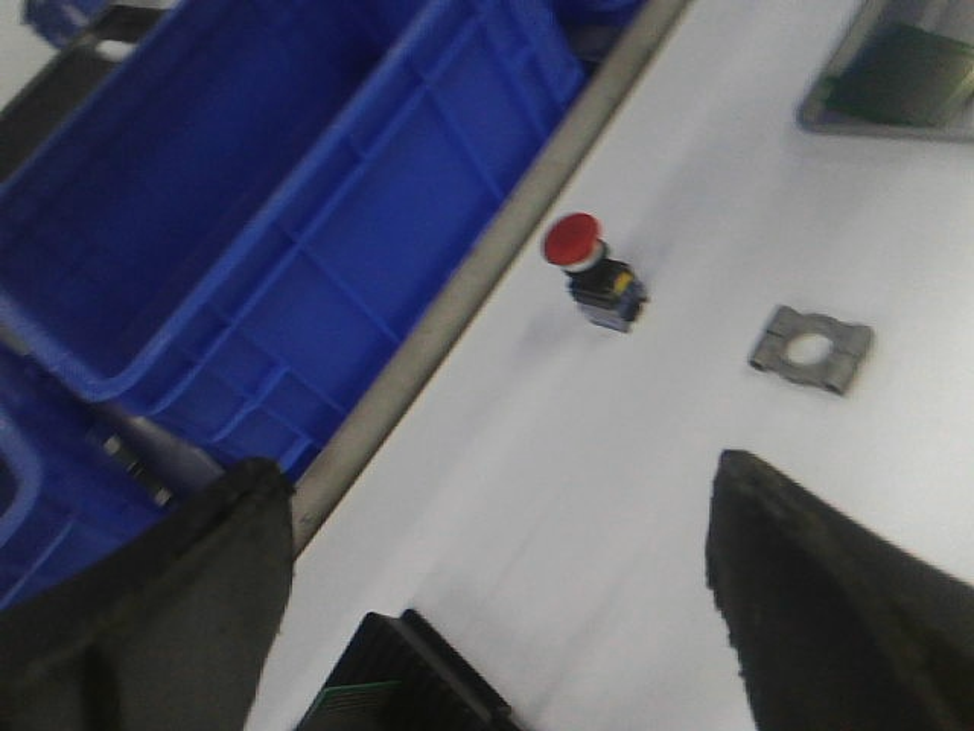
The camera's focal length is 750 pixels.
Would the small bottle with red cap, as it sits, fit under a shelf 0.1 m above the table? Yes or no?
yes
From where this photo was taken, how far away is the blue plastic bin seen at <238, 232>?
roughly 0.686 m
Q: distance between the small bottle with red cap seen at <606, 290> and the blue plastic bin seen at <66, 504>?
roughly 0.314 m
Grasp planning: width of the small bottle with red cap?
roughly 0.033 m
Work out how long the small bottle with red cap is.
roughly 0.076 m
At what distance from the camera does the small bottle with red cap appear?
roughly 0.439 m
